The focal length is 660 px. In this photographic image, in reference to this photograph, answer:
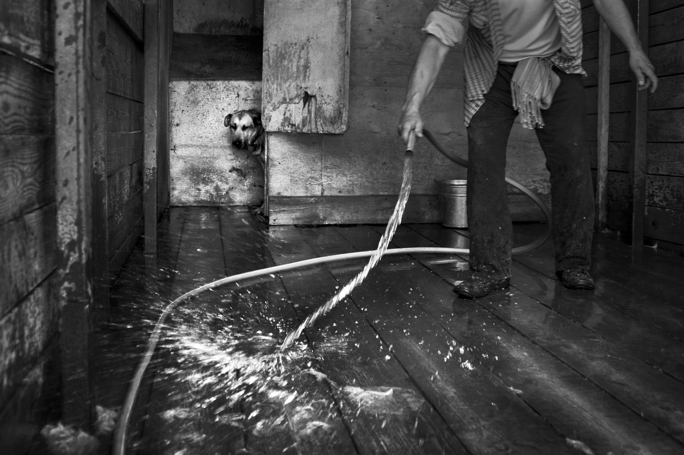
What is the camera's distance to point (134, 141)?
3320 millimetres

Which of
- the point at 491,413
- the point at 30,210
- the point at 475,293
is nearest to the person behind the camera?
the point at 30,210

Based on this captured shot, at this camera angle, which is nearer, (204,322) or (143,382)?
(143,382)

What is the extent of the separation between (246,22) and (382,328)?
4.17 meters

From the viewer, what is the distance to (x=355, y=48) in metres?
4.28

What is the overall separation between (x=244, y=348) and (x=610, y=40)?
10.4ft

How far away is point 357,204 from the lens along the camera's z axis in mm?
4438

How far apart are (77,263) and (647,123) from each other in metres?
3.34

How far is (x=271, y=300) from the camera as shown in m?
2.49

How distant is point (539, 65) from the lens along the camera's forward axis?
2486 millimetres

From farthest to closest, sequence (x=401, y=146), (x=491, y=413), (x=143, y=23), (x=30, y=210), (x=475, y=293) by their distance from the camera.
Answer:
(x=401, y=146)
(x=143, y=23)
(x=475, y=293)
(x=491, y=413)
(x=30, y=210)

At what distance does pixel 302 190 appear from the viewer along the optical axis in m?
4.38

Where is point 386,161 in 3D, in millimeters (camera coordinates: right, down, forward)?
(299, -450, 4449)

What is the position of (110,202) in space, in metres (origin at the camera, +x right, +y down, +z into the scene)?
(-0.92, -0.10, 2.62)

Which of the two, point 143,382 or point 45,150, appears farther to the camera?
point 143,382

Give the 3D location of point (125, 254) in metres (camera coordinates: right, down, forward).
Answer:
(-1.00, 0.12, 3.04)

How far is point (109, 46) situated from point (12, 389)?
5.21 feet

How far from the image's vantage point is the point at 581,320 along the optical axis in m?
2.24

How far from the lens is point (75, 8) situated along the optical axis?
4.09 ft

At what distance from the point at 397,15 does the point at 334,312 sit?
261 centimetres

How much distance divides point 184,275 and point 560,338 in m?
1.57

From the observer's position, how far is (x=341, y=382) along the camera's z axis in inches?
66.1

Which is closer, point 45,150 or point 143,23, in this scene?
point 45,150
